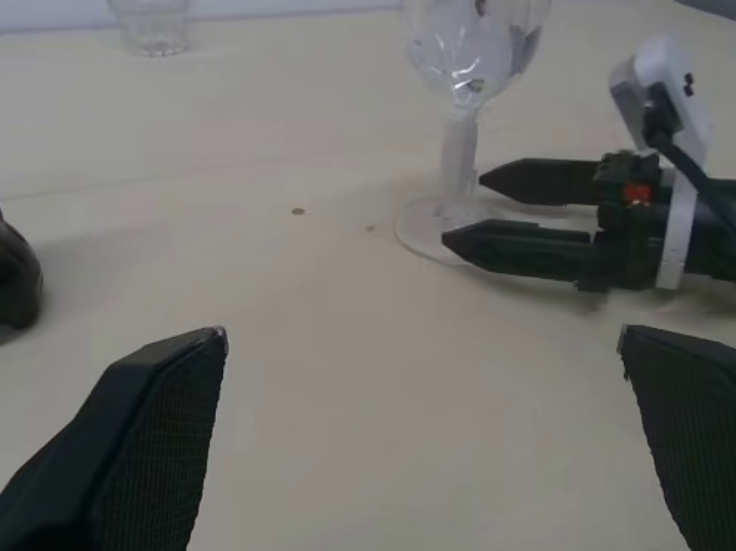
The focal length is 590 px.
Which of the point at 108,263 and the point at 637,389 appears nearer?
the point at 637,389

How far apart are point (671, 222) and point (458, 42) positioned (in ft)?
0.421

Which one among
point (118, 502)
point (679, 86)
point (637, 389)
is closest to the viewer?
point (118, 502)

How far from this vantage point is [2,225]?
267 mm

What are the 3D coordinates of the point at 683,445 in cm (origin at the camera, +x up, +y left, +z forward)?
(-2.5, -4.5, 8.2)

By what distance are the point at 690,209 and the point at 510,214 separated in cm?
11.9

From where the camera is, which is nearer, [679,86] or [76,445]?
[76,445]

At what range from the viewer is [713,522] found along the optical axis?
75 mm

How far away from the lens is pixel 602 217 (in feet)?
0.915

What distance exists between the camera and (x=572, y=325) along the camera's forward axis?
0.942 feet

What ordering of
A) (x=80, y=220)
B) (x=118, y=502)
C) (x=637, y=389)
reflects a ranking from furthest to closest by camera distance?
(x=80, y=220), (x=637, y=389), (x=118, y=502)

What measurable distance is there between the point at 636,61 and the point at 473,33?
0.236ft

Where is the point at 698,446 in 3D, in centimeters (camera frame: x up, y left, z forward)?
(-2.4, -4.5, 7.8)

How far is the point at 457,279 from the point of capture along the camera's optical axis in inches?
12.36

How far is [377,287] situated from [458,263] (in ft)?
0.167

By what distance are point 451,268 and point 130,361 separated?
0.255m

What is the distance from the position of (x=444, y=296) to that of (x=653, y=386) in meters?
0.212

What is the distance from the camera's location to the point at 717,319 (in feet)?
0.959

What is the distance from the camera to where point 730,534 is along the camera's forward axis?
0.234ft

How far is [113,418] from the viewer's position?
0.067 meters

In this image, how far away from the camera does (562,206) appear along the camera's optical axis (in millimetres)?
353

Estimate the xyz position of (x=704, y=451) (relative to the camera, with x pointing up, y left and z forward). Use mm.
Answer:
(-24, -46, 77)

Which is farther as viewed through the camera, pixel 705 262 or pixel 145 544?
pixel 705 262
